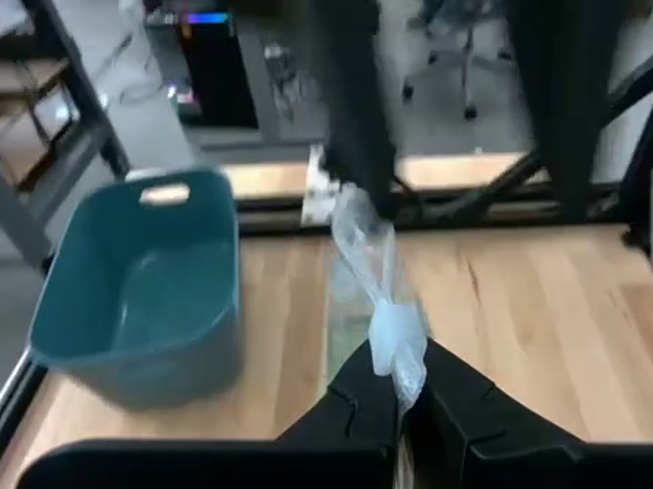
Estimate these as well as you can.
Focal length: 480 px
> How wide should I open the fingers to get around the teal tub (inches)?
8.5 in
